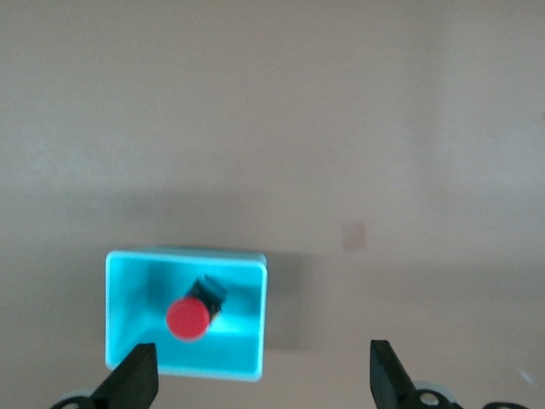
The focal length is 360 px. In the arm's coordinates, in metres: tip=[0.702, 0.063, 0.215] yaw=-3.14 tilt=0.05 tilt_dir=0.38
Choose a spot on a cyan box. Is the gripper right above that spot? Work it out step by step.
Cyan box: at (252, 312)
Where the gripper would land: (288, 250)
Offset right in the picture: about -0.040 m
Offset up in the picture: about -0.069 m
Picture right, in the arm's axes = (cos(yaw), sin(yaw)) = (cos(-3.14), sin(-3.14)) = (-1.000, -0.002)
Picture up, in the arm's axes = (-sin(yaw), cos(yaw)) = (0.002, -1.000)
Move = offset right * picture right + offset up * picture up = -0.040 * (-1.000, -0.002) + (-0.069) * (0.002, -1.000) = (0.040, 0.069) m
New position = tip + move = (0.702, 0.063) + (0.040, 0.069) = (0.742, 0.132) m
Length of the move = sqrt(0.040^2 + 0.069^2) = 0.080 m
Lined up (within 0.02 m)? 0.080 >= 0.02, so no
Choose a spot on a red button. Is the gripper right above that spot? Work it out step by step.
Red button: at (189, 316)
Where the gripper would land: (288, 250)
Offset right in the picture: about -0.083 m
Offset up in the picture: about -0.041 m
Picture right, in the arm's axes = (cos(yaw), sin(yaw)) = (cos(-3.14), sin(-3.14)) = (-1.000, -0.002)
Picture up, in the arm's axes = (-sin(yaw), cos(yaw)) = (0.002, -1.000)
Move = offset right * picture right + offset up * picture up = -0.083 * (-1.000, -0.002) + (-0.041) * (0.002, -1.000) = (0.083, 0.041) m
New position = tip + move = (0.702, 0.063) + (0.083, 0.041) = (0.785, 0.104) m
Length of the move = sqrt(0.083^2 + 0.041^2) = 0.093 m
Lined up (within 0.02 m)? 0.093 >= 0.02, so no
